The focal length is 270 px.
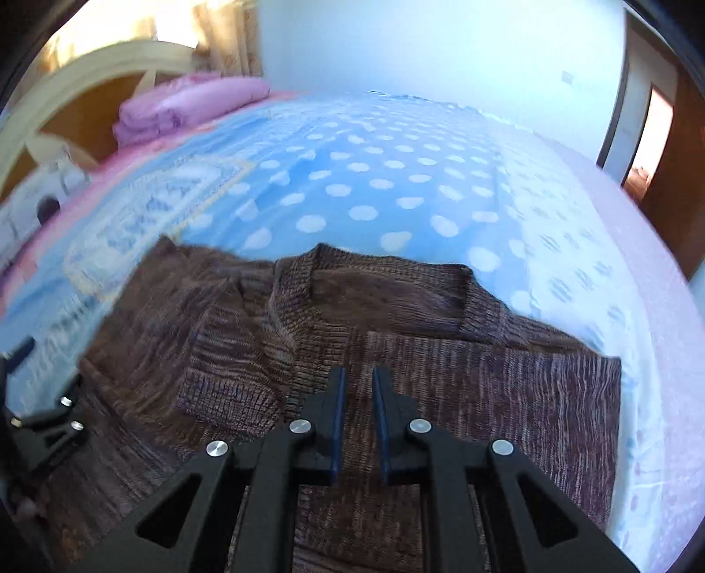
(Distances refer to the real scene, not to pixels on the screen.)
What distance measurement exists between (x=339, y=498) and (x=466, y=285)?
0.160 meters

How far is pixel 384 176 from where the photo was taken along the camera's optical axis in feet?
1.084

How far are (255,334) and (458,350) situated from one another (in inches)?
5.29

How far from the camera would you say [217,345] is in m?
0.167

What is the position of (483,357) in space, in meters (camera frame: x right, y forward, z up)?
(0.081, 0.156, -0.034)

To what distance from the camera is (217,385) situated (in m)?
0.150

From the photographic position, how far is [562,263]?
23.1cm

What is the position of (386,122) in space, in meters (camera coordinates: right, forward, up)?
(0.070, 0.513, 0.412)

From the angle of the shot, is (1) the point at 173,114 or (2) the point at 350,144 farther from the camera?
(1) the point at 173,114

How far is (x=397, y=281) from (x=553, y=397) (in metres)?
0.141

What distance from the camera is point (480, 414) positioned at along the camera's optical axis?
0.443ft

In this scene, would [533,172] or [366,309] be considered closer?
[366,309]

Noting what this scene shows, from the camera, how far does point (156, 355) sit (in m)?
0.156

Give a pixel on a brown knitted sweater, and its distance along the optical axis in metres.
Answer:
(441, 375), 0.152 metres

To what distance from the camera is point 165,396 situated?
0.142m

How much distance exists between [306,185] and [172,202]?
19.6 centimetres

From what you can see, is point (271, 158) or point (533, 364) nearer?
point (533, 364)

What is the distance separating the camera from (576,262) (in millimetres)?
234
